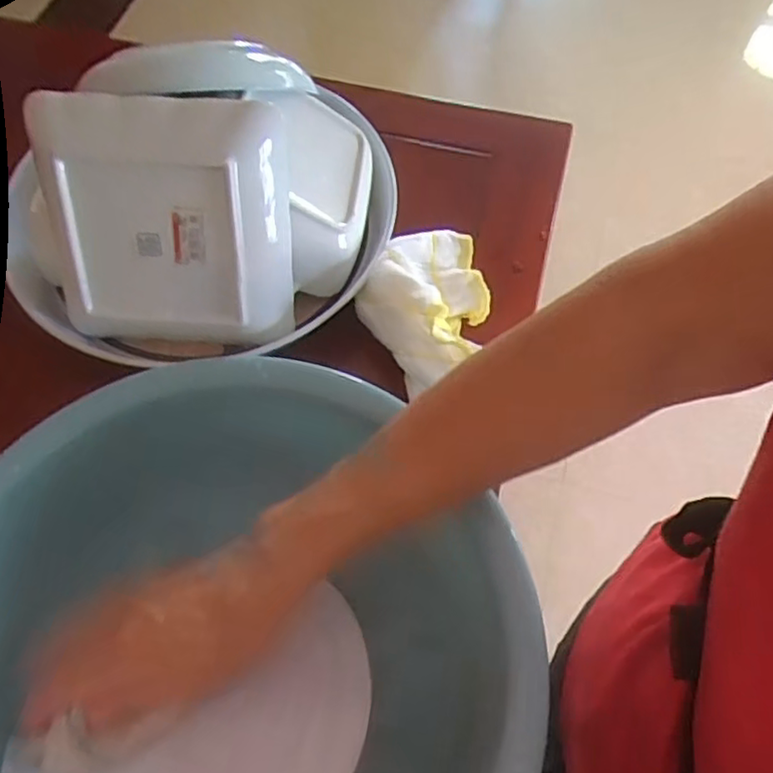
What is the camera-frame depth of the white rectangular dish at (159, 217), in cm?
45.4
